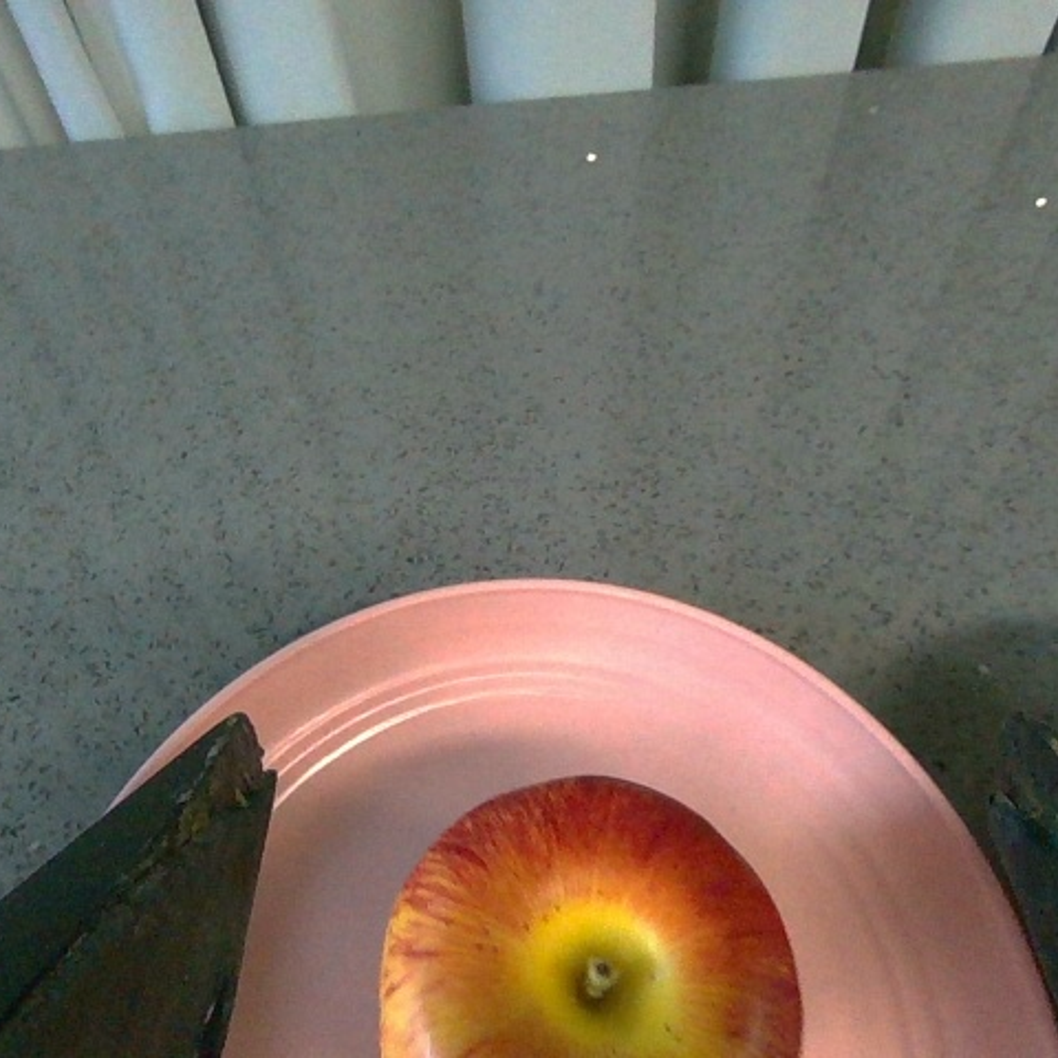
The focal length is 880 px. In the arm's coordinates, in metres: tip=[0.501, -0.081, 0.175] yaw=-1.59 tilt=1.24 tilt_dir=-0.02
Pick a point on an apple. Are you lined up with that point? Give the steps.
Apple: pixel (580, 920)
Where the gripper would land if lowered straight down: (587, 884)
Error right in the image: about -0.002 m
Error up in the image: about -0.006 m
Image right, in the arm's axes = (cos(yaw), sin(yaw)) = (cos(-1.59), sin(-1.59)) = (-0.019, -1.000)
Image up, in the arm's axes = (-sin(yaw), cos(yaw)) = (1.000, -0.019)
Move = error right * image right + error up * image up = -0.002 * (-0.019, -1.000) + (-0.006) * (1.000, -0.019) = (-0.006, 0.002) m
Target = tip + move = (0.501, -0.081) + (-0.006, 0.002) = (0.495, -0.079) m
Length of the move = sqrt((-0.006)^2 + 0.002^2) = 0.006 m
Lined up (within 0.02 m)? 0.006 < 0.02, so yes
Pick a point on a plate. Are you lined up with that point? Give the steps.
Plate: pixel (441, 699)
Where the gripper would land if lowered straight down: (587, 884)
Error right in the image: about -0.032 m
Error up in the image: about 0.065 m
Image right, in the arm's axes = (cos(yaw), sin(yaw)) = (cos(-1.59), sin(-1.59)) = (-0.019, -1.000)
Image up, in the arm's axes = (-sin(yaw), cos(yaw)) = (1.000, -0.019)
Move = error right * image right + error up * image up = -0.032 * (-0.019, -1.000) + 0.065 * (1.000, -0.019) = (0.066, 0.031) m
Target = tip + move = (0.501, -0.081) + (0.066, 0.031) = (0.567, -0.050) m
Length of the move = sqrt(0.066^2 + 0.031^2) = 0.073 m
Lined up (within 0.02 m)? 0.073 >= 0.02, so no
